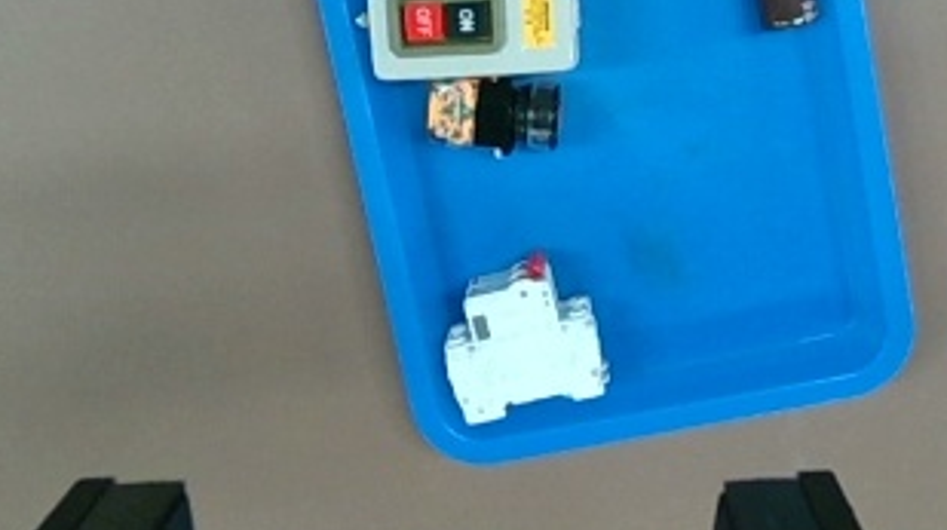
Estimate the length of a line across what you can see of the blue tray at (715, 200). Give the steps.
True size ≈ 26.2 cm
Opposite edges: (355, 162), (872, 59)
Size in pixels = √((872 − 355)² + (162 − 59)²) = 527 px
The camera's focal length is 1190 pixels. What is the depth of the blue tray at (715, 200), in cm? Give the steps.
Distance from the camera = focal length × true size ÷ size in pixels = 1190 × 26.2 ÷ 527 = 59.2 cm
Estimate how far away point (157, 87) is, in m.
0.62
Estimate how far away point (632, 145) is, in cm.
62.3
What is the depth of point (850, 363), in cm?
61.3
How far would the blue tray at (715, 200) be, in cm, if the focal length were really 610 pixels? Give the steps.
Distance from the camera = focal length × true size ÷ size in pixels = 610 × 26.2 ÷ 527 = 30.3 cm
